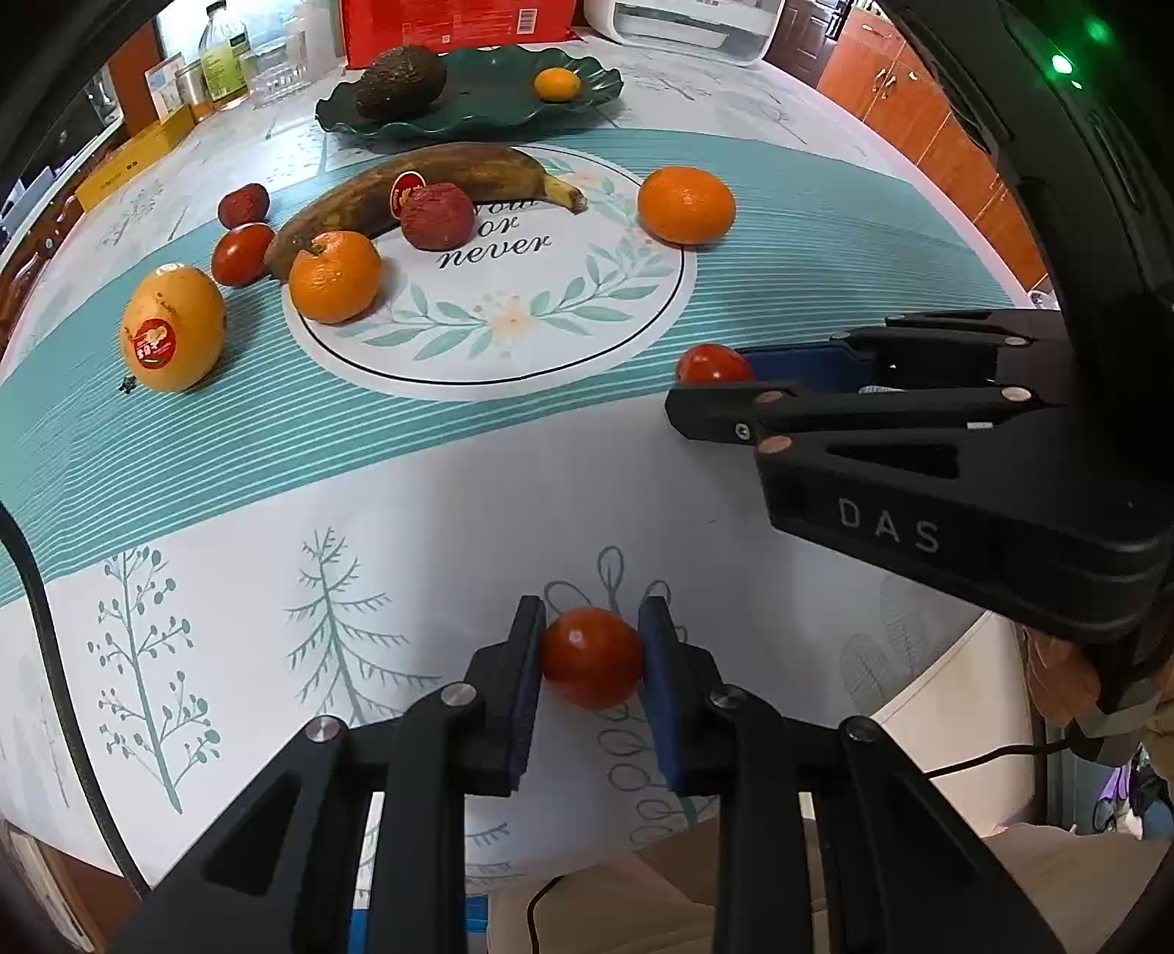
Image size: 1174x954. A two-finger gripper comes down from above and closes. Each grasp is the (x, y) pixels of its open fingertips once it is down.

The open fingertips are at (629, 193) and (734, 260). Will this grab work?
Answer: Yes

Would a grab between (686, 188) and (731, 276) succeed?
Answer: Yes

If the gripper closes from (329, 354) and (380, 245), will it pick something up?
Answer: Yes

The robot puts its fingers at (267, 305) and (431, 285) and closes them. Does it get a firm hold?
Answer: Yes

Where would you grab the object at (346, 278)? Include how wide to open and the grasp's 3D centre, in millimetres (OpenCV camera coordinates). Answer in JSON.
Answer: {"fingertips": [[278, 329], [409, 263]], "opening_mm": 62, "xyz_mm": [-100, -84, 154]}

